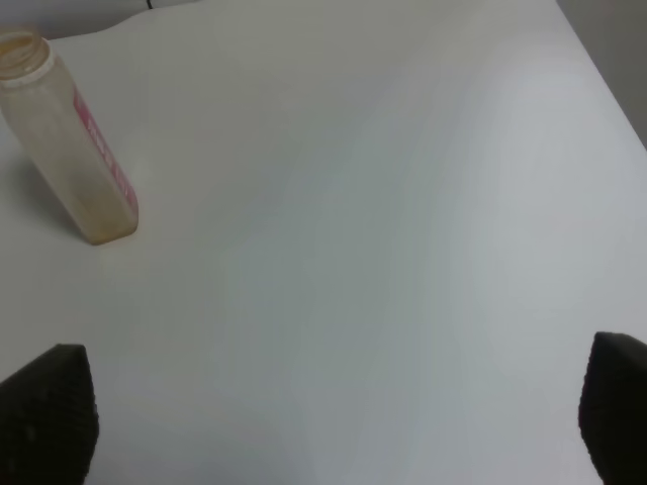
You're trying to reach the bottle. Move left or right? Left
In the image seen by the wrist camera, must the arm shift upward or downward to aim at the bottle? Up
